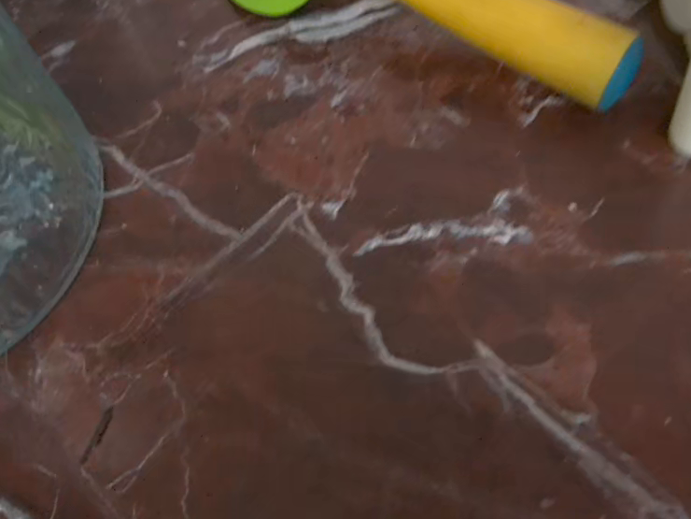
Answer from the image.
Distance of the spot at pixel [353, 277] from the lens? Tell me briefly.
It's 0.204 metres away.
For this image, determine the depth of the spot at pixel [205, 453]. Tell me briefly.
Somewhere near 0.184 metres.
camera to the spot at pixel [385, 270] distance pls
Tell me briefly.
The depth is 0.203 metres.
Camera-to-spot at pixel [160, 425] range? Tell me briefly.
0.190 metres or so.
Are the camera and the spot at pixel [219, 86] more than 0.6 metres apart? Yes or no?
no
